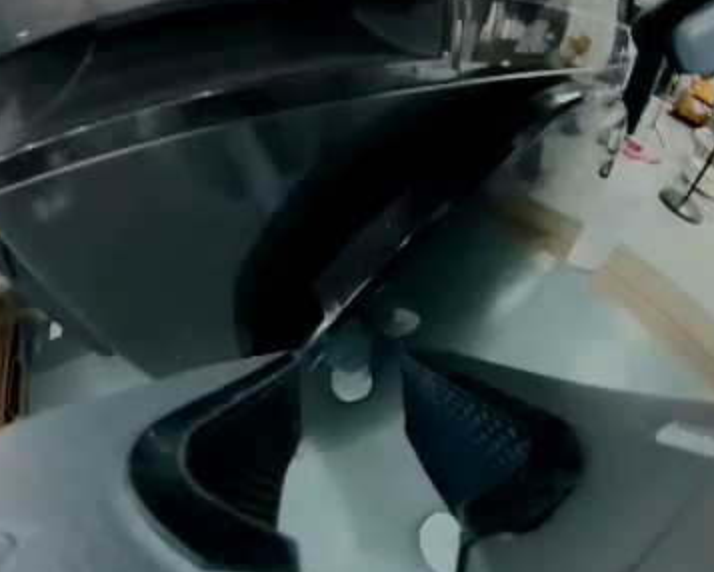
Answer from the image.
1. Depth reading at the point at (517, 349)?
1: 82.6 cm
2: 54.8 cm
1: 82.6 cm
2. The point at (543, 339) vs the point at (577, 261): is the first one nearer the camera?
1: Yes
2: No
1: Yes
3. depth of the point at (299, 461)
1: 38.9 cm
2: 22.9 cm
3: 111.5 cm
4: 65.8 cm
4: 65.8 cm
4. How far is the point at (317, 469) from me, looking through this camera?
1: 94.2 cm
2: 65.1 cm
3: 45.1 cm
2: 65.1 cm
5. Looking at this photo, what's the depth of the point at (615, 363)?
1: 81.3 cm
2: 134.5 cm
1: 81.3 cm
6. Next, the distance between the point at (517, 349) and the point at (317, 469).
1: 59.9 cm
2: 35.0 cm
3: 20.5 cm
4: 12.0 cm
1: 59.9 cm
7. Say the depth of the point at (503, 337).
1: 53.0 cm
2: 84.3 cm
2: 84.3 cm
